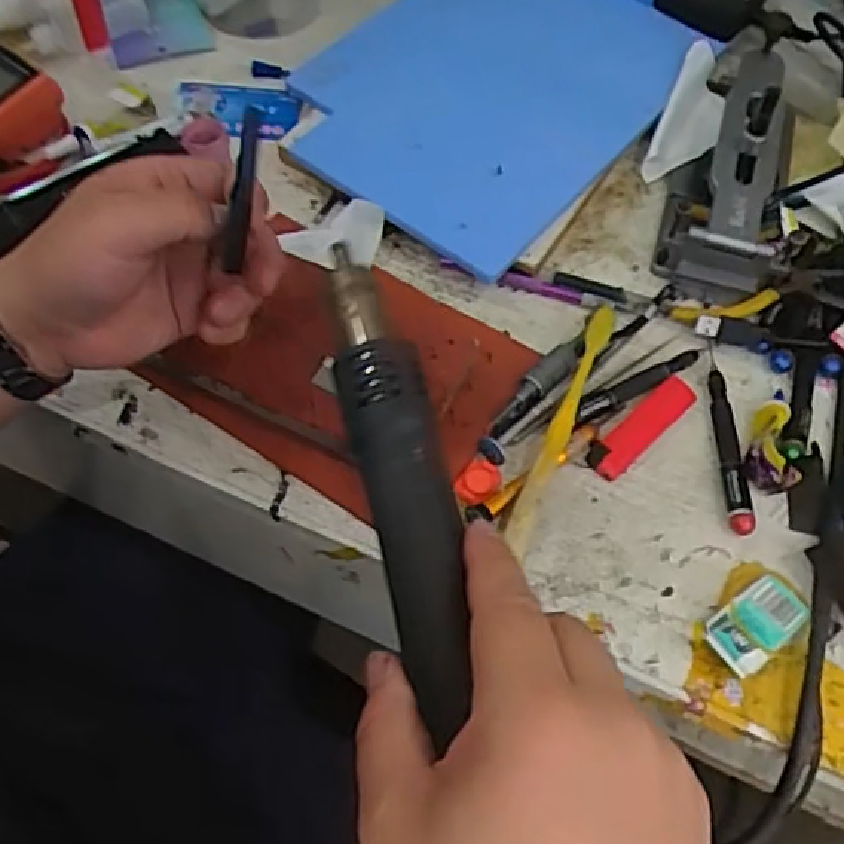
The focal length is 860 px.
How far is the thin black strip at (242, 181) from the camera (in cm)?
39.6
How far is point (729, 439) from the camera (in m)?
0.481
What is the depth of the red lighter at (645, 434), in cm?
49.3
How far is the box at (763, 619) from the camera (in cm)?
43.3
